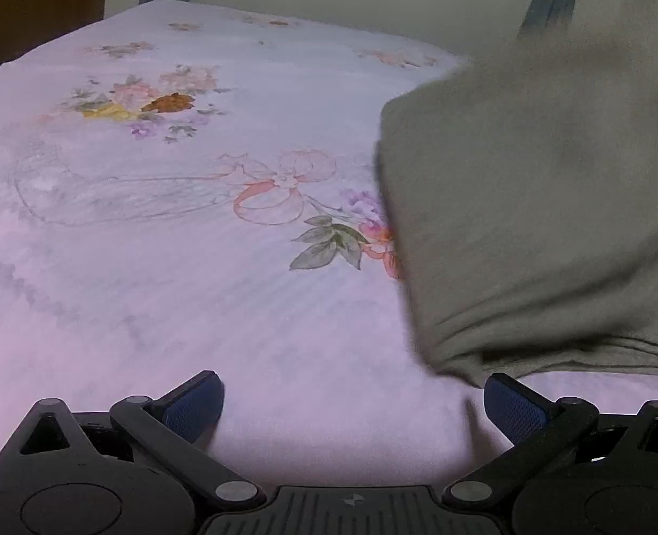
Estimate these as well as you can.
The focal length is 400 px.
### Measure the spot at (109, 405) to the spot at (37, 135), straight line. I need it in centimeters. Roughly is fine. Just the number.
32

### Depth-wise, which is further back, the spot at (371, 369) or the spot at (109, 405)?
spot at (371, 369)

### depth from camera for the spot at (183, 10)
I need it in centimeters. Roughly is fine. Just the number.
95

